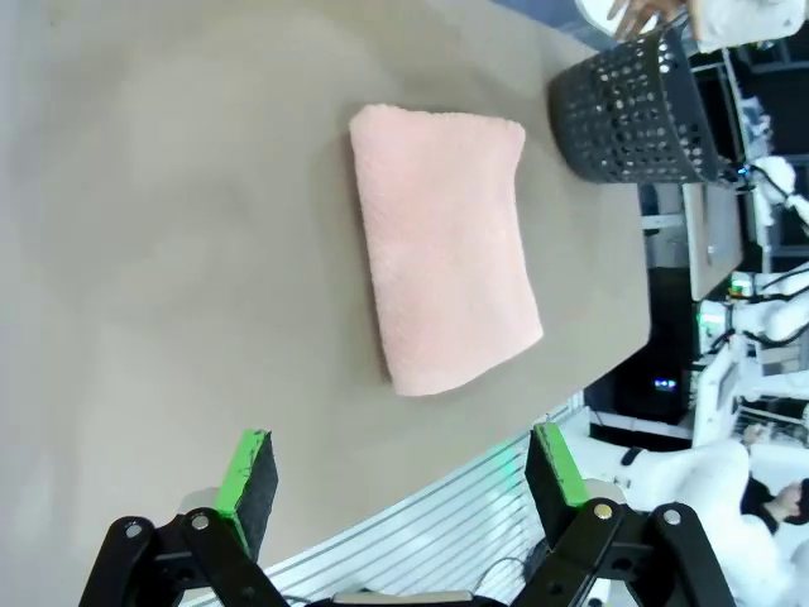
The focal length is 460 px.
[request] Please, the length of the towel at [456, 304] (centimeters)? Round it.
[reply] Around 24 centimeters
